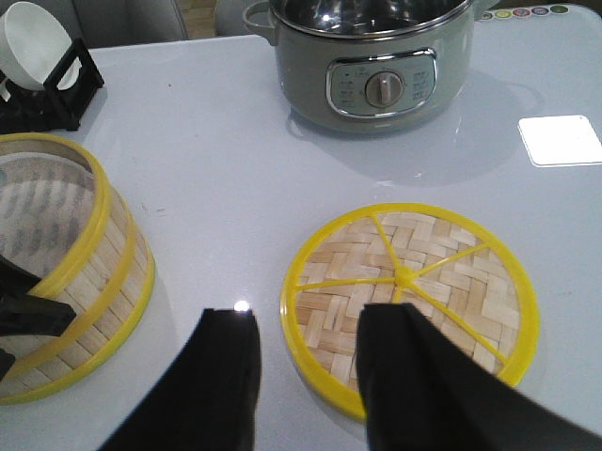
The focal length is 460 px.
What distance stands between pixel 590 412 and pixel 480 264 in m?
0.135

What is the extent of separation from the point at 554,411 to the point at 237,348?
35.8 cm

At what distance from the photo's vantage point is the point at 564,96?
586mm

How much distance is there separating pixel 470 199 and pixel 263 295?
24.2cm

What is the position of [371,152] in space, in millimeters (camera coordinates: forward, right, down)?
(561, 88, -75)

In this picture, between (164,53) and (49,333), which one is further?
(164,53)

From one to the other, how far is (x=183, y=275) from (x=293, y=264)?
4.60 inches

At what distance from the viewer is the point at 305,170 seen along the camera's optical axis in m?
0.556

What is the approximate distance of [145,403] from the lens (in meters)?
0.074

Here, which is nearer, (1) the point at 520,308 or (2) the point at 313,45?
(1) the point at 520,308

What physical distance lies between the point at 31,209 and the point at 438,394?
0.453 m

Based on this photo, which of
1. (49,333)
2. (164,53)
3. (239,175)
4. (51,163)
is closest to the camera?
(49,333)

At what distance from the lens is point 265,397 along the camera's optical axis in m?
0.384

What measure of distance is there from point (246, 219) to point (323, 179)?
0.101 m

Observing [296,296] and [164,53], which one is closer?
[296,296]

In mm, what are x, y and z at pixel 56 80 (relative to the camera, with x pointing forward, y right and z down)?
(620, -320, -178)

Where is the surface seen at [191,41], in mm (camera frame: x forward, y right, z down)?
(787, -180, -292)

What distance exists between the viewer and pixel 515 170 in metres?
0.515

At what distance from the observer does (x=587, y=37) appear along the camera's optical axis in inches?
26.13

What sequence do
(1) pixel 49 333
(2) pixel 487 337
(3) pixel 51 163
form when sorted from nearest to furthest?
(1) pixel 49 333
(2) pixel 487 337
(3) pixel 51 163

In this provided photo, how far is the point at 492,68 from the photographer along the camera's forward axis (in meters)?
0.642

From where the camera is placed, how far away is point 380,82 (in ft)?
1.603

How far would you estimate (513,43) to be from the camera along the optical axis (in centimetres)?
67.3
